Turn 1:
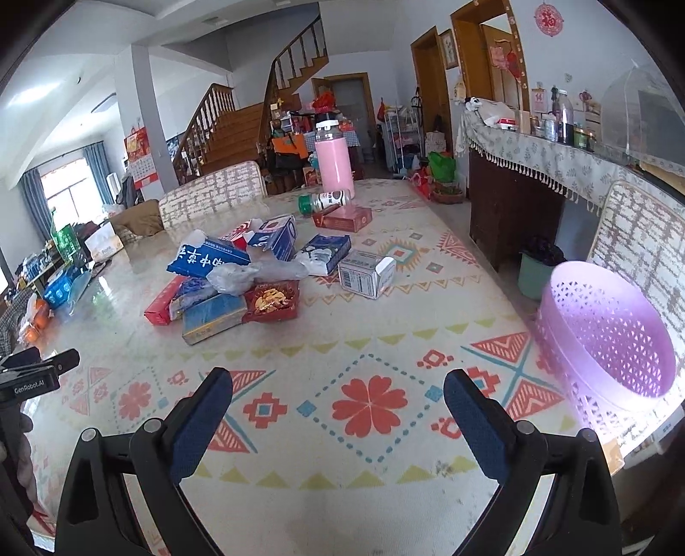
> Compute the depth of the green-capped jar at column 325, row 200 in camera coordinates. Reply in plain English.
The range from the camera to the green-capped jar at column 325, row 200 is 49.4 cm.
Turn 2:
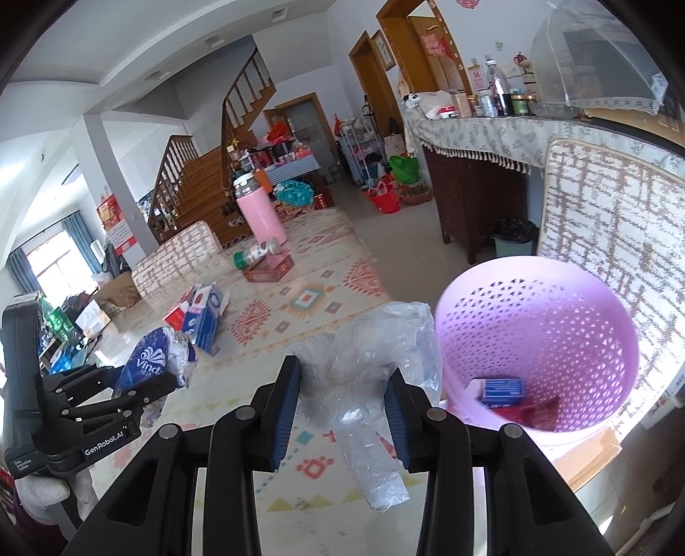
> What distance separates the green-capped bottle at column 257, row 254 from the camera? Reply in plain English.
The distance between the lens and the green-capped bottle at column 257, row 254 is 53.2 cm.
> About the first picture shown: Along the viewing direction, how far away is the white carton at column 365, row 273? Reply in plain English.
The distance between the camera and the white carton at column 365, row 273 comes out to 26.2 cm.
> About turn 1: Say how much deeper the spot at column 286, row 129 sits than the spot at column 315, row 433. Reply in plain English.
The extra depth of the spot at column 286, row 129 over the spot at column 315, row 433 is 235.7 cm.
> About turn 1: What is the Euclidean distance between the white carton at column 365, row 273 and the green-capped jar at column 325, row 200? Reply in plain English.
The actual distance between the white carton at column 365, row 273 and the green-capped jar at column 325, row 200 is close to 28.9 cm.
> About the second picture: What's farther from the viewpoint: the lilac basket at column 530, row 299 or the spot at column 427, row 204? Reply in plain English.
In terms of distance to the camera, between the lilac basket at column 530, row 299 and the spot at column 427, row 204 the larger belongs to the spot at column 427, row 204.
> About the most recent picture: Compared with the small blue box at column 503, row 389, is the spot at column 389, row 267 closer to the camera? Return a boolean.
false
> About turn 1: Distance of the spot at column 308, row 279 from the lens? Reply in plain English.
From where the picture was taken, the spot at column 308, row 279 is about 32.9 cm away.
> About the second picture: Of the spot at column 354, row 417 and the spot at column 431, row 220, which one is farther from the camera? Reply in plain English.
As for the spot at column 431, row 220 and the spot at column 354, row 417, the farther away is the spot at column 431, row 220.
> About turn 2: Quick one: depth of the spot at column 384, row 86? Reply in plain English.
The distance between the camera and the spot at column 384, row 86 comes out to 278.1 cm.
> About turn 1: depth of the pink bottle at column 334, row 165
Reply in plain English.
The range from the camera to the pink bottle at column 334, row 165 is 50.4 cm.
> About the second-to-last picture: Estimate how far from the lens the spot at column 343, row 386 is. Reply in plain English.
The distance between the lens and the spot at column 343, row 386 is 19.9 cm.
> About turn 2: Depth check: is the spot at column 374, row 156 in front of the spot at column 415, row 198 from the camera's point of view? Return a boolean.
false
